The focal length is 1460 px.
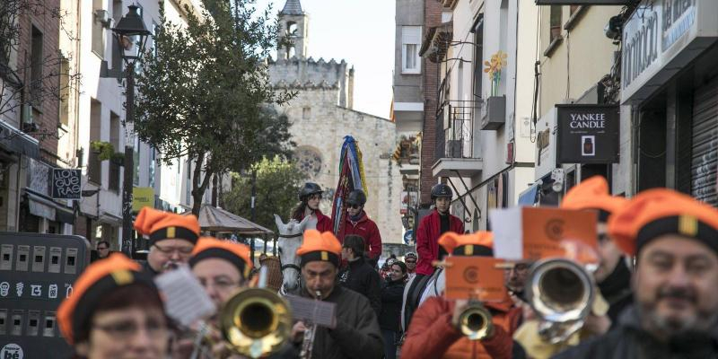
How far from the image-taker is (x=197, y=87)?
3122 centimetres

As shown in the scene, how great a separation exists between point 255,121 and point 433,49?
10.7 metres

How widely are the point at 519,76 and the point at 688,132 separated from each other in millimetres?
11159

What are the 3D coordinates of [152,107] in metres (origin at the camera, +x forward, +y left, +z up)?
(31.52, 4.48, 1.56)

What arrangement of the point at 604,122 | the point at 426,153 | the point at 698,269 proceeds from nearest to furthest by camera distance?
1. the point at 698,269
2. the point at 604,122
3. the point at 426,153

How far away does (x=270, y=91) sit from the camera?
32.6m

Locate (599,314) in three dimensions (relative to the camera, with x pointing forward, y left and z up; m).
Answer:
(5.04, -0.83, -0.47)

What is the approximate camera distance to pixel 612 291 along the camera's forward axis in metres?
5.58

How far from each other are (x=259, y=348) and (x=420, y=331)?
2.32 meters

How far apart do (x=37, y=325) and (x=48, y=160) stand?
14985 mm

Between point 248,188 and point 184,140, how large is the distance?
126ft

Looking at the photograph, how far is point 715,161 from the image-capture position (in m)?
12.8

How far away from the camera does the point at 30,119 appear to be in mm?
25578

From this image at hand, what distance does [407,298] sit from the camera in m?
15.3

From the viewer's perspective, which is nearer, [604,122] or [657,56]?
[657,56]

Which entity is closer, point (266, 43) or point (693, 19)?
point (693, 19)

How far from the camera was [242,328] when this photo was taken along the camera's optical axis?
5164 millimetres

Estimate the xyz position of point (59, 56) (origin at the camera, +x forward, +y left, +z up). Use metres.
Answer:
(27.64, 5.68, 2.34)

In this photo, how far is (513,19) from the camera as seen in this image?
84.8 feet

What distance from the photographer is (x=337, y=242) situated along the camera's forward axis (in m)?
9.34

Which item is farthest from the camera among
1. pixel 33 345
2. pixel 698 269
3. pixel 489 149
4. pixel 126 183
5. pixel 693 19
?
pixel 489 149

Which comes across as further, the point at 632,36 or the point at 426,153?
the point at 426,153

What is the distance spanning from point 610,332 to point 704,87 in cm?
962
